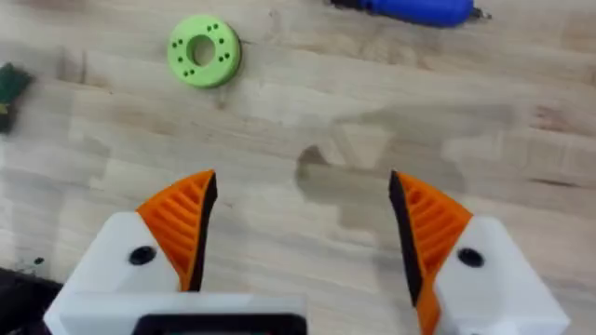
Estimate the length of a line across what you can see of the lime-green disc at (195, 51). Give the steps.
Real size ≈ 9.2 cm
Edges: (168, 51), (240, 51)
Apparent size = 240 - 168 = 72 px
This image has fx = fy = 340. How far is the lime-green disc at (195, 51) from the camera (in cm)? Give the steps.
Distance from the camera = focal length × real size / apparent size = 340 × 9.2 / 72 = 43.4 cm
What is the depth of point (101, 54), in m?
0.455
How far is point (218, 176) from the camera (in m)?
0.449
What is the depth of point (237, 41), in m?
0.418
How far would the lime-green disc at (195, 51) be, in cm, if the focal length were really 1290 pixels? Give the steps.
Distance from the camera = focal length × real size / apparent size = 1290 × 9.2 / 72 = 164.8 cm
